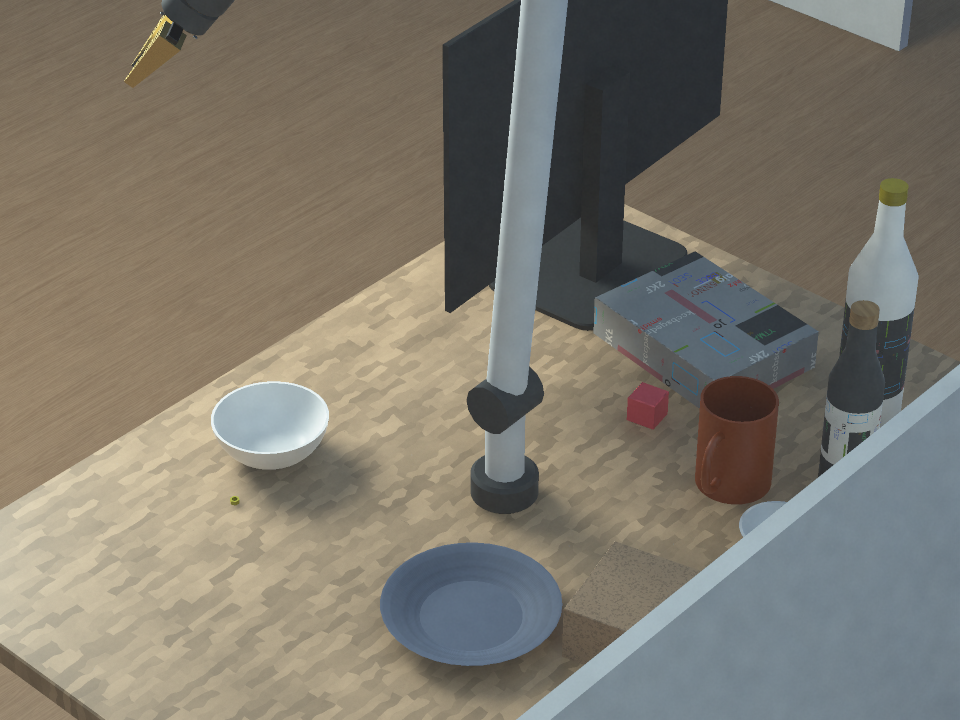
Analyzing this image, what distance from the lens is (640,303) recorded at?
111.52 inches

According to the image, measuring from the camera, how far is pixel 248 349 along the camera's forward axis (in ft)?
14.206

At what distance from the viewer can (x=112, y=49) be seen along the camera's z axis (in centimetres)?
521.3

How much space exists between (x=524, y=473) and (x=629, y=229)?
537 millimetres

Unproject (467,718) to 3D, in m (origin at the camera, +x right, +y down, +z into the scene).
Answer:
(-0.012, 0.351, 2.358)

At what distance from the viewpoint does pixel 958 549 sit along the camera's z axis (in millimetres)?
2405

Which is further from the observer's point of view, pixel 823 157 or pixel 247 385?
pixel 823 157

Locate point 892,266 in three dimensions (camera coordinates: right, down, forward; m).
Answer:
(0.447, -0.101, 2.611)

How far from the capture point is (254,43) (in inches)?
206.10

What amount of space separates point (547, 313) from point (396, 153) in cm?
201.8

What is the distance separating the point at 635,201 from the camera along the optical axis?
15.506 feet

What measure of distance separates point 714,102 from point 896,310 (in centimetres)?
54.5

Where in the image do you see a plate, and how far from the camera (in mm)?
[471, 604], 2484 mm

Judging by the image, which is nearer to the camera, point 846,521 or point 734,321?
point 846,521

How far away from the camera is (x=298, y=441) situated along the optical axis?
2.700m

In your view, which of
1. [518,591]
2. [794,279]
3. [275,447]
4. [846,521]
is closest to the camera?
[846,521]

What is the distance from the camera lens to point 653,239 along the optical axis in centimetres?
302.0

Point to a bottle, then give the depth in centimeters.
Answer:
(853, 389), 254.7 centimeters

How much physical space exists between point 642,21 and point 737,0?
2.605m
